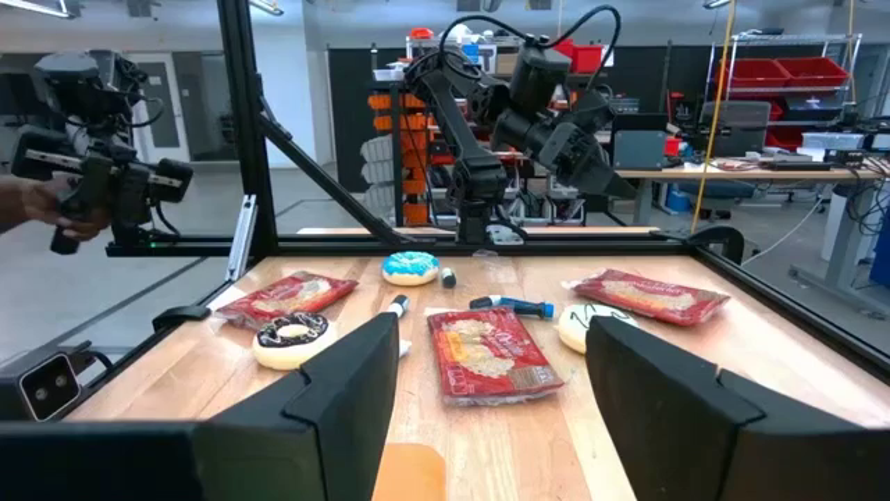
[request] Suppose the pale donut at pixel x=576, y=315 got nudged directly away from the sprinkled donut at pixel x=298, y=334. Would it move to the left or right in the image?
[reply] right
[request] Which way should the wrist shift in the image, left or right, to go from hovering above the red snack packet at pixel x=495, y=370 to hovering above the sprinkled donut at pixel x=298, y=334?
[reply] left
